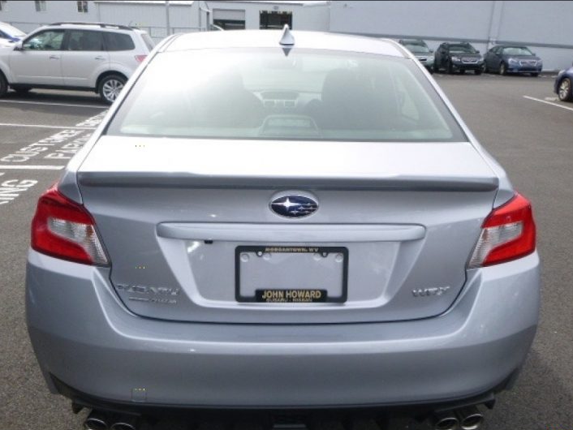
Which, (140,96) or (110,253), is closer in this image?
(110,253)

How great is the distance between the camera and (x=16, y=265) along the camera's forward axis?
4484mm

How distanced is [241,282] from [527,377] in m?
1.90

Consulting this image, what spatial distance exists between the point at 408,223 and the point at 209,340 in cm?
74

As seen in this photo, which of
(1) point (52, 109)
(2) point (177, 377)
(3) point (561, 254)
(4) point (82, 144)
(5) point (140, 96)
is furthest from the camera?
(1) point (52, 109)

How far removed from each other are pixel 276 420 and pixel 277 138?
105cm

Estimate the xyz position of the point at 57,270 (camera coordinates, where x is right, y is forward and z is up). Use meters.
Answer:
(-0.76, 2.06, -0.18)

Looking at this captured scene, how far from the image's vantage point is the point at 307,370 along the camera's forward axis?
6.42 ft

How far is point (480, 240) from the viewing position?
2.06 meters

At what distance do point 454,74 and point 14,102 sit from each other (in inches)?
836

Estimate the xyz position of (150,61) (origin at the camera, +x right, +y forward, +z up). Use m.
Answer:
(-0.67, 3.10, 0.76)

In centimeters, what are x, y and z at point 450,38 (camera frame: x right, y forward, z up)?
(1005, 3800, 1084)

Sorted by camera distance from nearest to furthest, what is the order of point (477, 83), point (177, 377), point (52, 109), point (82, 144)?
point (177, 377), point (82, 144), point (52, 109), point (477, 83)

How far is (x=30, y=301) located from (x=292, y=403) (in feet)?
3.14

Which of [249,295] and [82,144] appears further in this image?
[82,144]

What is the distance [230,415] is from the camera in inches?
79.3

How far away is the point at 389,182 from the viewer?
2.00 meters

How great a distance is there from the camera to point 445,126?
2.68 meters

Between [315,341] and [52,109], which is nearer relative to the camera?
[315,341]

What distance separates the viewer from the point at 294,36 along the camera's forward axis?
3.44m

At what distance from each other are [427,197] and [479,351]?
0.54m

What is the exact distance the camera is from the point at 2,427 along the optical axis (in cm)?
268

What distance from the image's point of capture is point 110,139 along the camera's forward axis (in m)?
2.38
